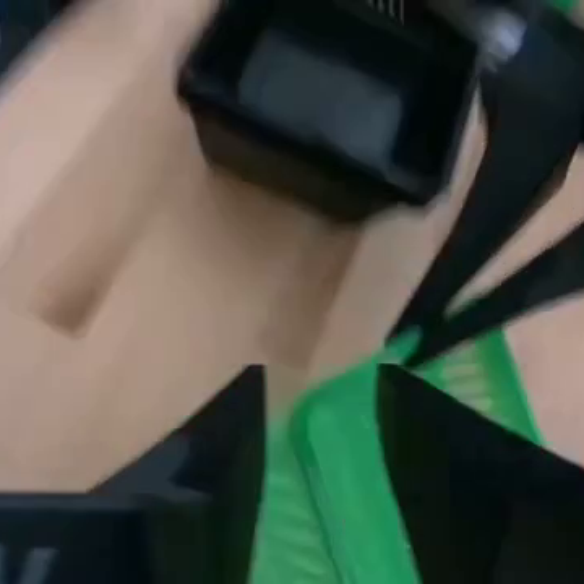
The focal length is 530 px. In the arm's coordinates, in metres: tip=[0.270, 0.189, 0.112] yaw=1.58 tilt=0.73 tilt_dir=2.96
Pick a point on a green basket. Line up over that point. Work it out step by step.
Green basket: pixel (330, 528)
Where the gripper would land: (248, 435)
Error right in the picture: about 0.032 m
Error up in the picture: about -0.035 m
Picture right, in the arm's axes = (cos(yaw), sin(yaw)) = (cos(1.58), sin(1.58)) = (-0.009, 1.000)
Picture up, in the arm's axes = (-sin(yaw), cos(yaw)) = (-1.000, -0.009)
Move = error right * picture right + error up * picture up = 0.032 * (-0.009, 1.000) + (-0.035) * (-1.000, -0.009) = (0.035, 0.032) m
Goal = tip + move = (0.270, 0.189) + (0.035, 0.032) = (0.305, 0.221) m
Distance to move = sqrt(0.035^2 + 0.032^2) = 0.047 m
Lined up to begin with (within 0.02 m)? 0.047 >= 0.02, so no
